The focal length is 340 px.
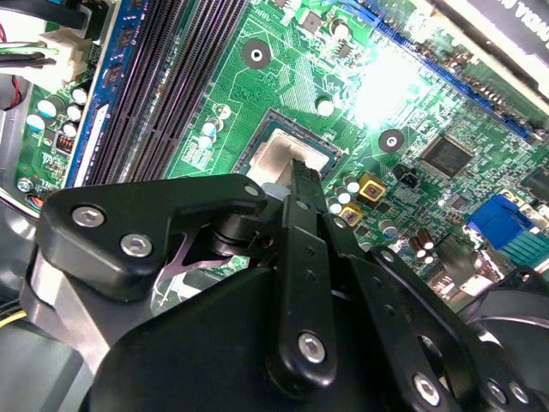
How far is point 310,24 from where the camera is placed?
13.6 centimetres

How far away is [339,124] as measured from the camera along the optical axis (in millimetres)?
160

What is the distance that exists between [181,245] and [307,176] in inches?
2.85

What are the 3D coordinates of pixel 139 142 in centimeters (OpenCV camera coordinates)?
(-6.4, -2.9, 16.1)

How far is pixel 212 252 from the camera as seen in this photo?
0.365 ft

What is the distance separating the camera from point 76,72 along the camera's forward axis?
0.134 m

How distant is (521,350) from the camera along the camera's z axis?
0.424 ft

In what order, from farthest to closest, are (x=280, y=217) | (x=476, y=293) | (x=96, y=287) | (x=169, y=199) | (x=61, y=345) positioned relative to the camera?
(x=61, y=345)
(x=476, y=293)
(x=280, y=217)
(x=169, y=199)
(x=96, y=287)

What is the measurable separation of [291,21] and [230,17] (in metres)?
0.025

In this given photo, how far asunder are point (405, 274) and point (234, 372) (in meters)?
0.076

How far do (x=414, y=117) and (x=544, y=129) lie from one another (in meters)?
0.058

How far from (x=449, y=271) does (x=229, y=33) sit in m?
0.162

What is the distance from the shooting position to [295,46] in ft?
0.465

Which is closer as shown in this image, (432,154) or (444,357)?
(444,357)

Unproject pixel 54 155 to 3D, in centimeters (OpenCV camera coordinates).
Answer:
(-11.0, -2.4, 16.9)

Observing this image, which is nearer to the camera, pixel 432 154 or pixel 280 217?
pixel 280 217

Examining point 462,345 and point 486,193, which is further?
point 486,193

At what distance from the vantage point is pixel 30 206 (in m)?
0.178

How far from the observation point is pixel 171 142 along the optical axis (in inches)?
6.37

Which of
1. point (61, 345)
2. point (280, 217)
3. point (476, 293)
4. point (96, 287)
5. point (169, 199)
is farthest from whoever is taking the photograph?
point (61, 345)

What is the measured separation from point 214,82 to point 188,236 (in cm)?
8.0

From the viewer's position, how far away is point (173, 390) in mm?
52

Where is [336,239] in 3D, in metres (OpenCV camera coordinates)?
(0.021, 0.012, 0.114)
